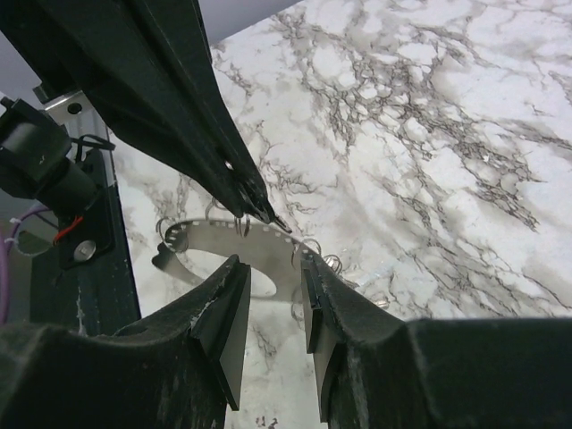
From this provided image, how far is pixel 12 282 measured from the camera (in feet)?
1.421

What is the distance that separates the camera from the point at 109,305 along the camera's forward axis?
0.381m

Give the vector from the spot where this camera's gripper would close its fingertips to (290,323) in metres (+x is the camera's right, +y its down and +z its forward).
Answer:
(0.007, 0.079, 0.174)

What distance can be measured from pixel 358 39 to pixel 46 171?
0.454 metres

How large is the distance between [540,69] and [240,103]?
1.256 feet

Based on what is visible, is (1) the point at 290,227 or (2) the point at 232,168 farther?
(1) the point at 290,227

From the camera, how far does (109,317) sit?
1.222 feet

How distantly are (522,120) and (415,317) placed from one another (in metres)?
0.255

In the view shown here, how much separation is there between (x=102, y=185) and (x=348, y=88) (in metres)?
0.364

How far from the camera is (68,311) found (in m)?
0.388

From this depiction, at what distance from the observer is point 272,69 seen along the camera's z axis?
53.8 cm

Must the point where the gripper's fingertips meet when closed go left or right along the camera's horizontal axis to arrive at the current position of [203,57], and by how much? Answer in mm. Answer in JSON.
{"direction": "left", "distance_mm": 24}

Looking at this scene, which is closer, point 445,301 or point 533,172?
point 445,301

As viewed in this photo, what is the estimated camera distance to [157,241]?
413 mm

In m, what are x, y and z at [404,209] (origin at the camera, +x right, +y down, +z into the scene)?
(0.118, -0.008, 0.357)

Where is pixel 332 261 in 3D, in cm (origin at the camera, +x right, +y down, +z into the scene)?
(4.3, 4.4, 34.5)

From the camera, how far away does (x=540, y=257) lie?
30.0 centimetres

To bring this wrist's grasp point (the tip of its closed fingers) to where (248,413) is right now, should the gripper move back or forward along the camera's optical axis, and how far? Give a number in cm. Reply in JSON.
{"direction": "forward", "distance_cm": 14.2}

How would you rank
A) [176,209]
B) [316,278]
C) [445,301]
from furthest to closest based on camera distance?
1. [176,209]
2. [445,301]
3. [316,278]

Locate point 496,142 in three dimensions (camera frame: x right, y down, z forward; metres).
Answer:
(0.223, -0.080, 0.372)

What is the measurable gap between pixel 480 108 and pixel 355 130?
14.4 centimetres

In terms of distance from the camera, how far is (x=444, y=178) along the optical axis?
36.5 cm

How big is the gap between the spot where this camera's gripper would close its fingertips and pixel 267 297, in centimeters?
20.1

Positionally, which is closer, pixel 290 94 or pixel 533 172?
pixel 533 172

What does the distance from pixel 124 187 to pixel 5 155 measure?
14.6cm

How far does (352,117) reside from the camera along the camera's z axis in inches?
17.42

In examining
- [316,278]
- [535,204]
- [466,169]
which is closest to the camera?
[316,278]
